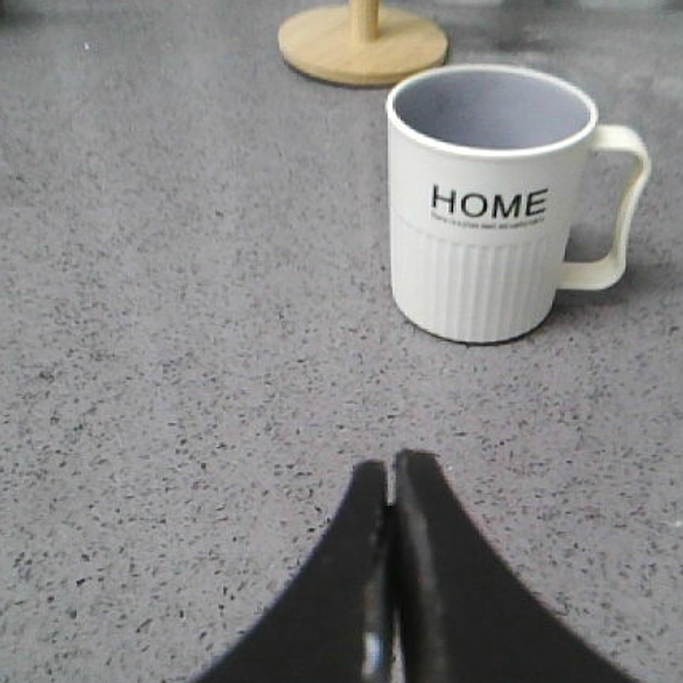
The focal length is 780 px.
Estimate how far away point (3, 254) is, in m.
0.39
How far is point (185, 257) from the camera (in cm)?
38.7
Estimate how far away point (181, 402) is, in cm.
31.2
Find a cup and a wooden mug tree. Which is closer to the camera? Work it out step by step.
Cup: pixel (505, 166), depth ≈ 28.5 cm
Wooden mug tree: pixel (358, 43), depth ≈ 57.7 cm
Depths: 28.5 < 57.7
Answer: cup
